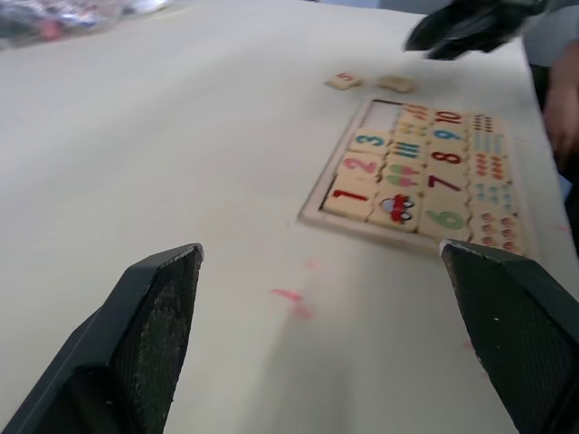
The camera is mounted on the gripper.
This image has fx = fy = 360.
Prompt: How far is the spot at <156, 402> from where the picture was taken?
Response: around 6.9 centimetres

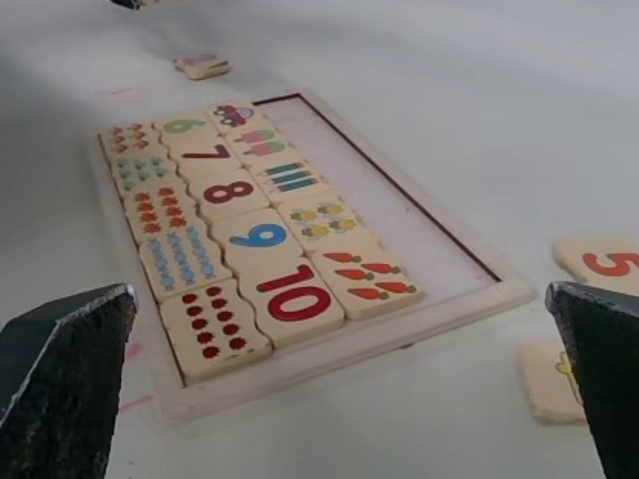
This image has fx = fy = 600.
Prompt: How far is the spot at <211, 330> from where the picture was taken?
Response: around 19.2 centimetres

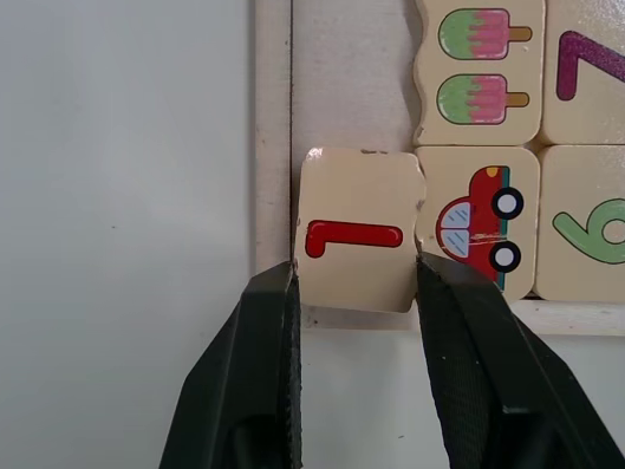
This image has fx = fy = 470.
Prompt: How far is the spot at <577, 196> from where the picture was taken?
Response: around 10.9 centimetres

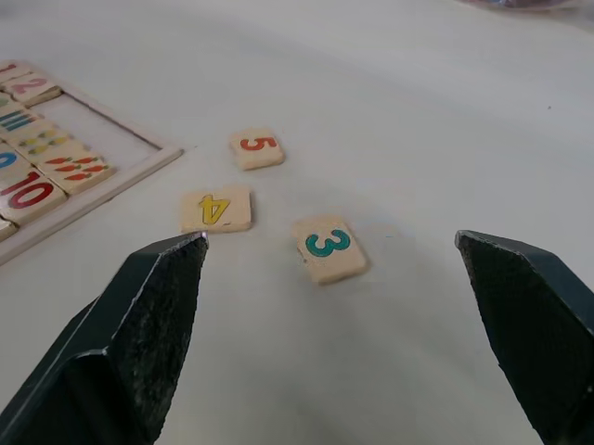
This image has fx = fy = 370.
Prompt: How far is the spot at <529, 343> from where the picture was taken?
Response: around 7.1 centimetres

